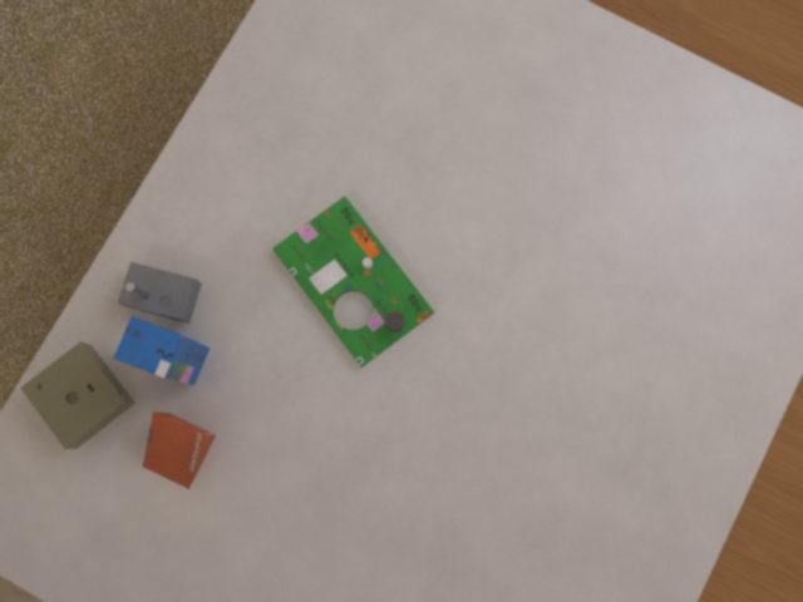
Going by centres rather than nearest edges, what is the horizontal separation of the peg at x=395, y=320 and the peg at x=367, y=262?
approx. 2.9 in
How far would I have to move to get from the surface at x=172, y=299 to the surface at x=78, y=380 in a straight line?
approx. 5.3 in
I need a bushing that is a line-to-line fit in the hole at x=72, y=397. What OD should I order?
approx. 0.6 in
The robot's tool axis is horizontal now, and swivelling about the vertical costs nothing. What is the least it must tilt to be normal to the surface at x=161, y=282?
approx. 90°
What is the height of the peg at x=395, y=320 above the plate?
approx. 0.9 in
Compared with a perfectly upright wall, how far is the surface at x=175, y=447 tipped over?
approx. 46°
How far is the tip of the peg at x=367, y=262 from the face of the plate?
approx. 0.6 in
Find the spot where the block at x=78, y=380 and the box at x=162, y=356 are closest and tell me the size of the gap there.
approx. 1.4 in
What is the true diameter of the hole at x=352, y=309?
approx. 1.8 in
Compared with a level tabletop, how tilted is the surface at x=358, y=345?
approx. 0°
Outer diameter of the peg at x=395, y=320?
approx. 0.8 in
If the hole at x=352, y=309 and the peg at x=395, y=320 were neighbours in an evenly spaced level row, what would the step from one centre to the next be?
approx. 2.0 in
